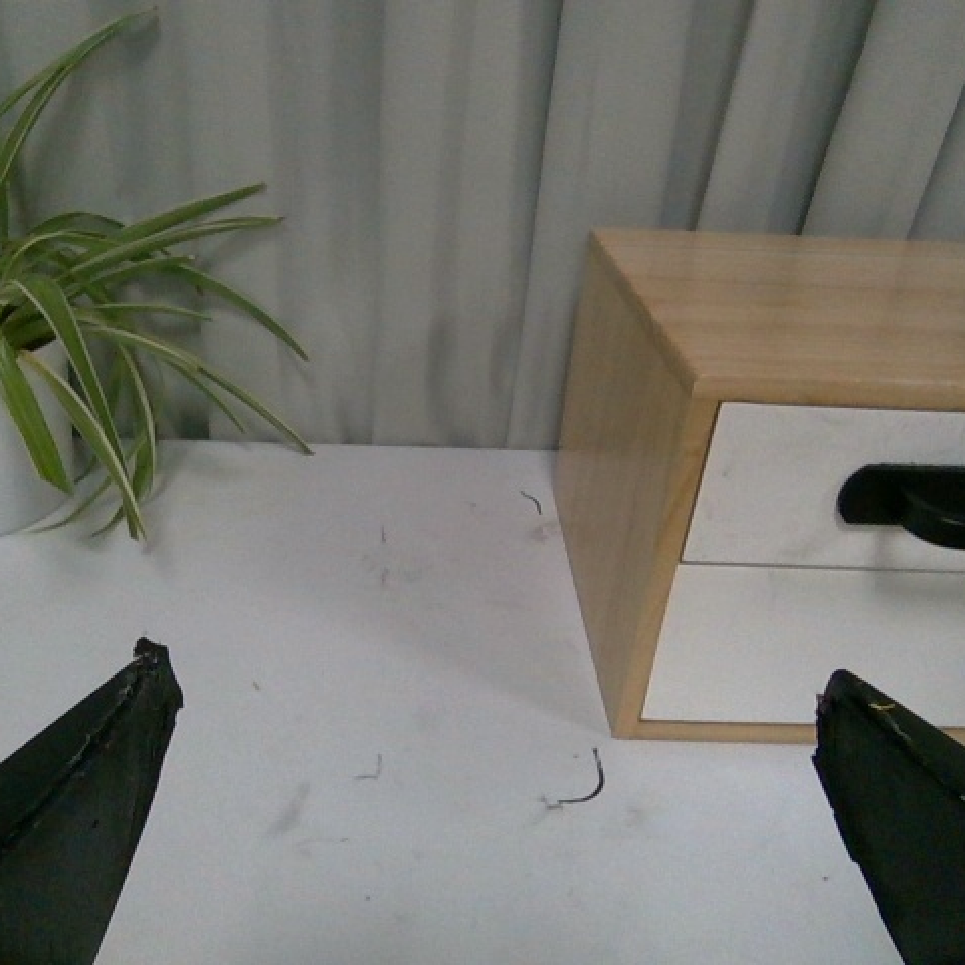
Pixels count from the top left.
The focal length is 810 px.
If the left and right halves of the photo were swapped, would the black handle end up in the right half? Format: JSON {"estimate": "no"}
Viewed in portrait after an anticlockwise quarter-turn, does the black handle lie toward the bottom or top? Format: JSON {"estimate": "top"}
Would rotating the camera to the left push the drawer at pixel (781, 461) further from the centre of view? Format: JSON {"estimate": "yes"}
